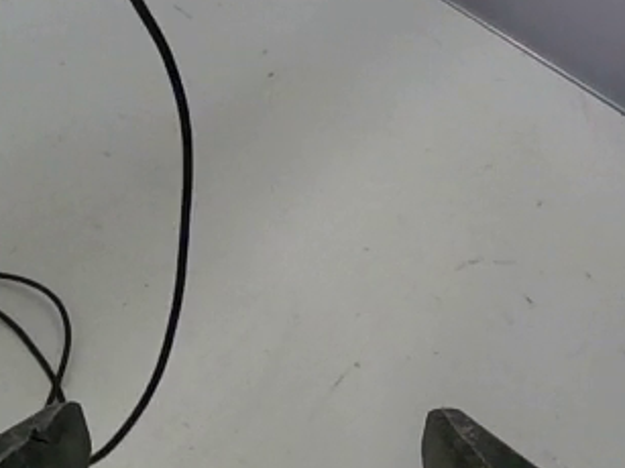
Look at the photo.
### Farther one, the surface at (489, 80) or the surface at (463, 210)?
The surface at (489, 80).

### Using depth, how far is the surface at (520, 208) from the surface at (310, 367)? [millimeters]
189 mm.

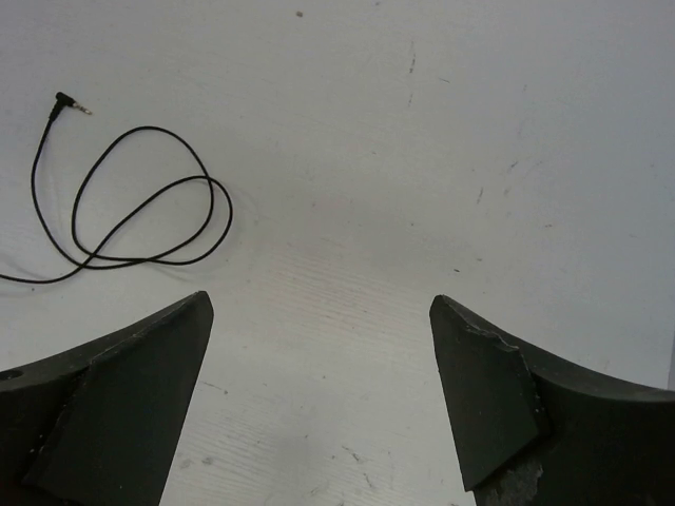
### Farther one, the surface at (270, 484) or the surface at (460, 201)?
The surface at (460, 201).

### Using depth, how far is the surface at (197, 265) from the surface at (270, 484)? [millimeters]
169 mm.

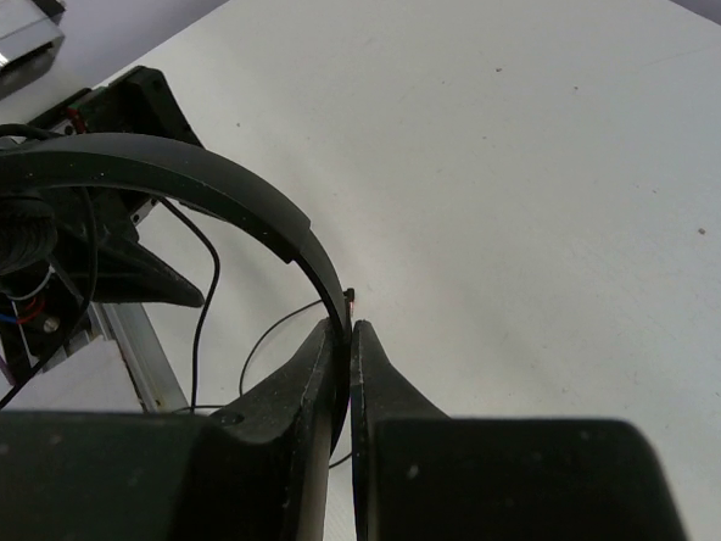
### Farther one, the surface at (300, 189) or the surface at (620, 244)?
The surface at (300, 189).

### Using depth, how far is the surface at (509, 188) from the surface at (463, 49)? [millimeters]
218 mm.

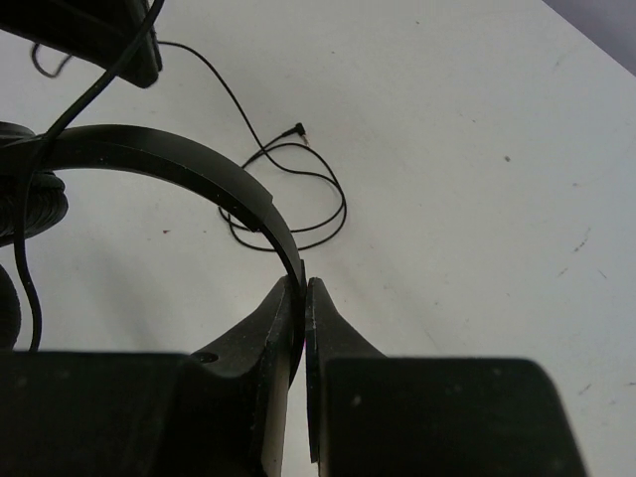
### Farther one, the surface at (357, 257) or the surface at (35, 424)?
The surface at (357, 257).

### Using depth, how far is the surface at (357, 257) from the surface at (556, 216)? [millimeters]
209 mm.

